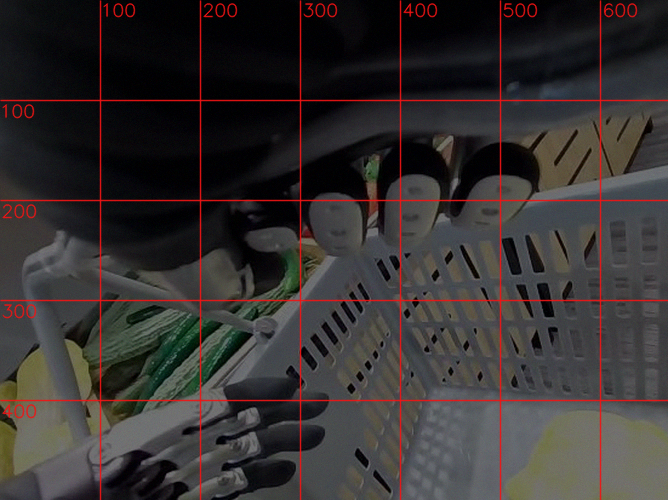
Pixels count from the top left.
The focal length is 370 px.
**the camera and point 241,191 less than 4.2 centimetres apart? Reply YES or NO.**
NO

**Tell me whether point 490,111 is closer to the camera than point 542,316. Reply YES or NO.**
YES

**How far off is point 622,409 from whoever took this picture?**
27.3 centimetres

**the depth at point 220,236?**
8.3 centimetres

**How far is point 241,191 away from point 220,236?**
1.2 centimetres

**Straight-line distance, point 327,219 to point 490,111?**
4.2 centimetres

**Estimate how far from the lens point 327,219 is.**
9.0 centimetres

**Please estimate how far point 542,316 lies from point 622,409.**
9.0 centimetres

